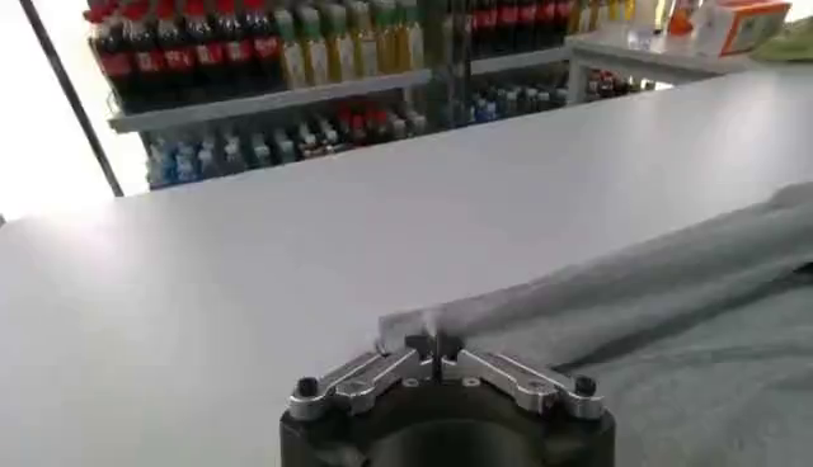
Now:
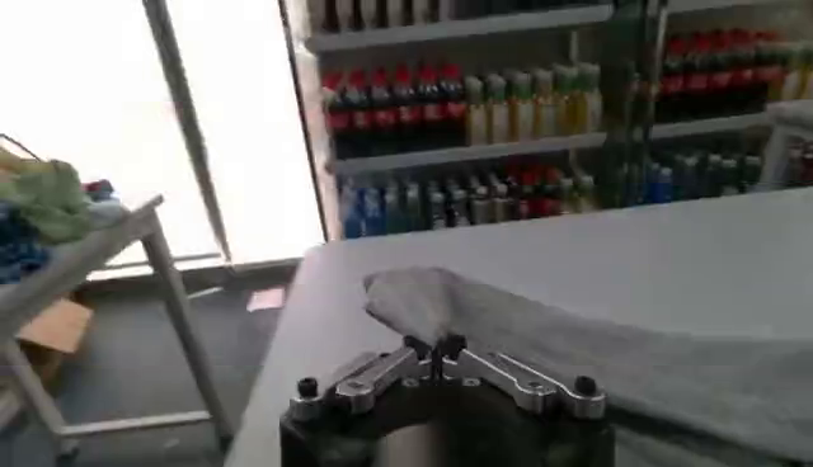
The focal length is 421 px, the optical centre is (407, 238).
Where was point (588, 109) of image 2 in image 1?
[410, 45]
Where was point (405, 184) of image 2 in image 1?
[225, 139]
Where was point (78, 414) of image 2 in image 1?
out of view
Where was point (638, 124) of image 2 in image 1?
[458, 60]
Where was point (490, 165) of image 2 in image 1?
[322, 111]
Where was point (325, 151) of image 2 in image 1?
[108, 104]
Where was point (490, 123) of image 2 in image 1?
[308, 63]
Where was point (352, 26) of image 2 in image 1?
out of view
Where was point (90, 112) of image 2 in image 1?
out of view
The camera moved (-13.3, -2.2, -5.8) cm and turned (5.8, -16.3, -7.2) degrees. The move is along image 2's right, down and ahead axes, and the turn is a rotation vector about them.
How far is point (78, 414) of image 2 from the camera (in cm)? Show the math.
Same point in image 1: out of view, so can't triangulate
Estimated depth ≈ 147.4 cm
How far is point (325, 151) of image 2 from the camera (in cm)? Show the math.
Same point in image 1: (108, 104)
Lens distortion: small
Without the rotation = (108, 104) rotated by (-5.8, 16.3, 7.2) degrees = (279, 140)
Disparity in x = 279 − 325 = -46 px
Pixels from centre = 279 − 407 = -128 px
Depth = (focal length × move right − pixels from centre × move ahead) / disparity = (421 × (-13.3) − (-128) × (-5.8)) / (-46) = (-5599.3 − 742.4) / (-46) = -6341.7 / (-46) = 137.9 cm
